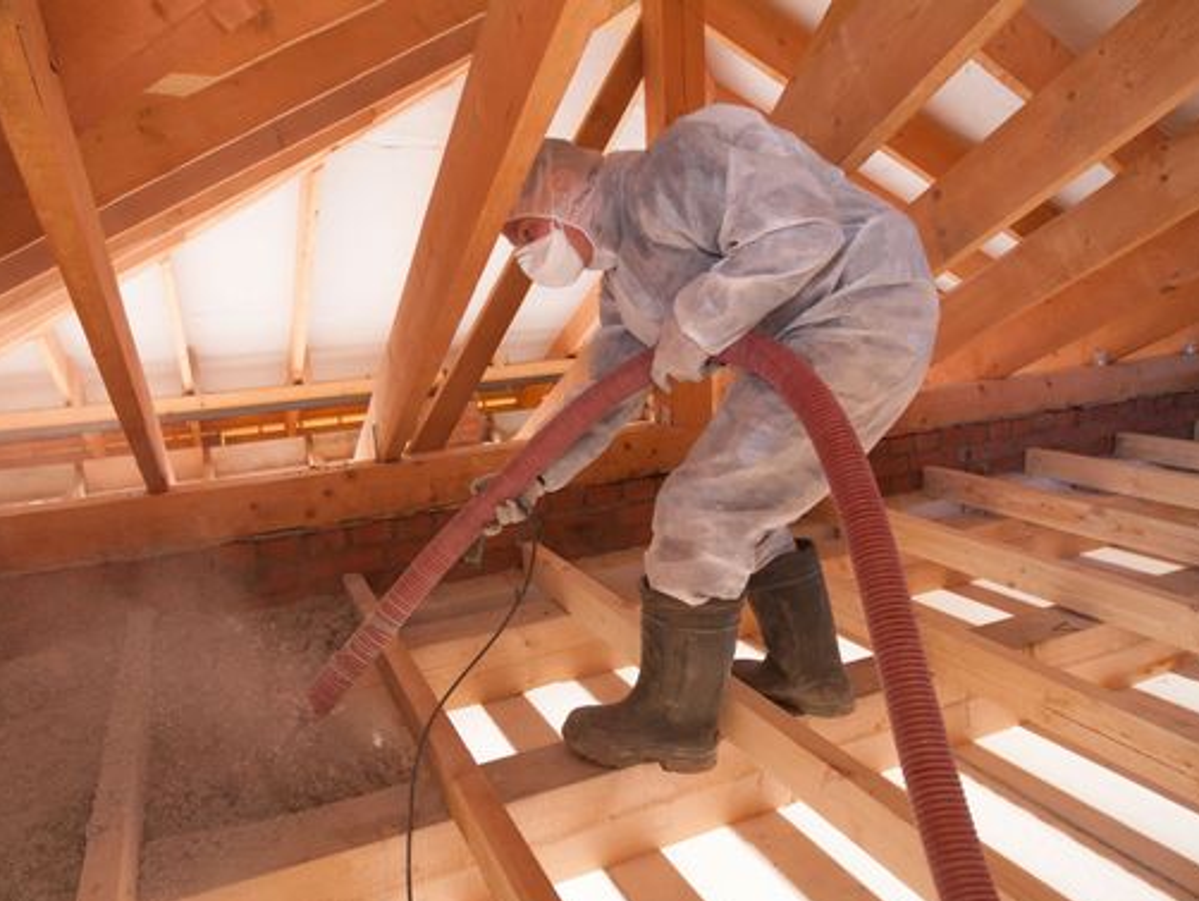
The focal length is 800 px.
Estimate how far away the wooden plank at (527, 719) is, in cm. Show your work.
Edge pixels: (486, 705), (558, 742)
True span: about 22.1 cm
Apparent span = sqrt((558 - 486)^2 + (742 - 705)^2) = 81 px
Distance = focal length * true span / apparent span = 800 * 22.1 / 81 = 218.3 cm
